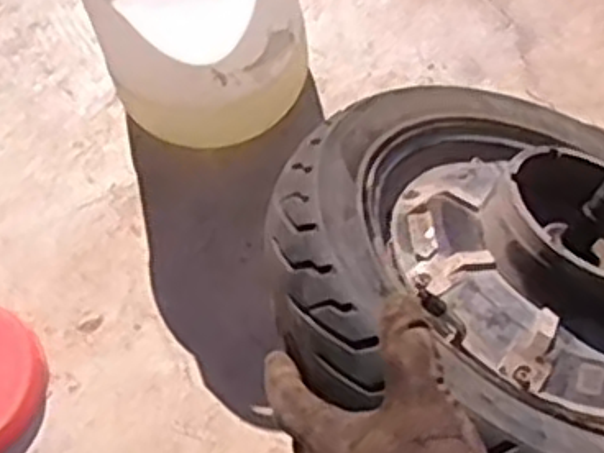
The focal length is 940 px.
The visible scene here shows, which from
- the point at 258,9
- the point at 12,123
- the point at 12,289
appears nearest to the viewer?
the point at 258,9

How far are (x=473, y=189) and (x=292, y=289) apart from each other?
0.518 ft

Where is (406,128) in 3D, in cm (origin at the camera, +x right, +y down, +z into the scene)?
(7.2, -6.7, 64.7)

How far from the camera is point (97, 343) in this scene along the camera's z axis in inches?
30.04

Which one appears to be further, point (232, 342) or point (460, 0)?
point (460, 0)

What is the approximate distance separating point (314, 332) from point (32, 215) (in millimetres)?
401

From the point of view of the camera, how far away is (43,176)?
84.6 cm

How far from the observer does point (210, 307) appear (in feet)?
2.512

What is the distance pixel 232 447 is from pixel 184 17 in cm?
32.3

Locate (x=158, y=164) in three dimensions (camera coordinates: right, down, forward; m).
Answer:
(-0.129, -0.055, 0.846)

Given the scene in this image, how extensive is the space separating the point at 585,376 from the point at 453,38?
1.425 ft

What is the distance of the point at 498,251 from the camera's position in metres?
0.568

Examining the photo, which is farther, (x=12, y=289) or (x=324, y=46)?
(x=324, y=46)

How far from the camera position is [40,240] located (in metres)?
0.811

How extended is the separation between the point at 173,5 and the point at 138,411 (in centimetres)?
30.9

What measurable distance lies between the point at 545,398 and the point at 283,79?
38.3 cm

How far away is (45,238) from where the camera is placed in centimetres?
81.2

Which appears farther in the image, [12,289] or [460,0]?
[460,0]

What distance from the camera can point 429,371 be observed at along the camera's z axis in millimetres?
456

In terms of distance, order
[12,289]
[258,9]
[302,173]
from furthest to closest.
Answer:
[12,289] → [258,9] → [302,173]

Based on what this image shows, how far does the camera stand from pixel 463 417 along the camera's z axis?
457 mm

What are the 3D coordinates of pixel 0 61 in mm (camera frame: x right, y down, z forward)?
(-295, -161, 921)

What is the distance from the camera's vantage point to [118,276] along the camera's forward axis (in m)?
0.791
